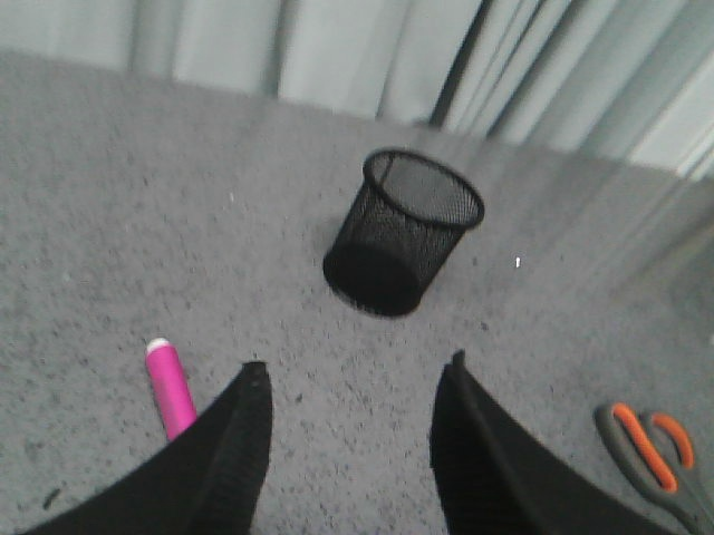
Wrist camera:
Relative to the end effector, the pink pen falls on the left.
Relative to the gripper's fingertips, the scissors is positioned 0.210m to the right, 0.205m down and 0.195m forward.
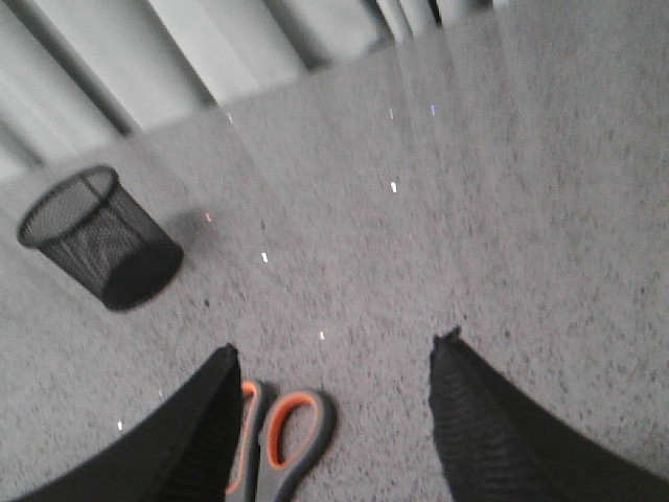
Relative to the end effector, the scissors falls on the left.
